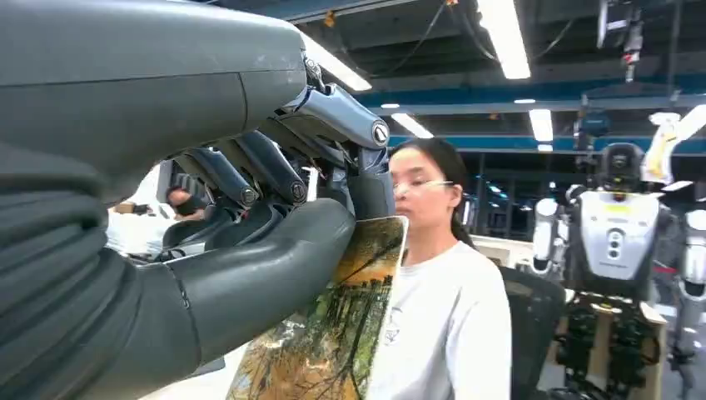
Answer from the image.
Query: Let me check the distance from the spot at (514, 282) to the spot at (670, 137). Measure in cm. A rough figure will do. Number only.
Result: 138
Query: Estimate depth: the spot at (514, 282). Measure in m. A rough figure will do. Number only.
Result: 0.80
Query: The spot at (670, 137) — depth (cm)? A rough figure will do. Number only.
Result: 157
